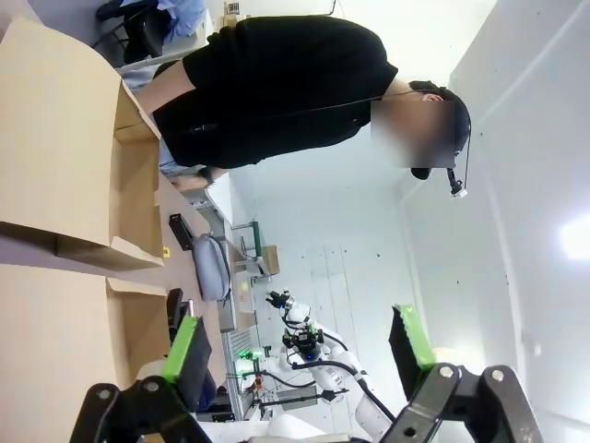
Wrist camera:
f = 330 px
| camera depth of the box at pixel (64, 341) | 24.2 cm |
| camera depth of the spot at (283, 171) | 349.1 cm |
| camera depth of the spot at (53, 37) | 24.6 cm |
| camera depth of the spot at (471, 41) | 215.2 cm |
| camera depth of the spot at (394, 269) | 366.5 cm |
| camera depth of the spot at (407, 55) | 236.6 cm |
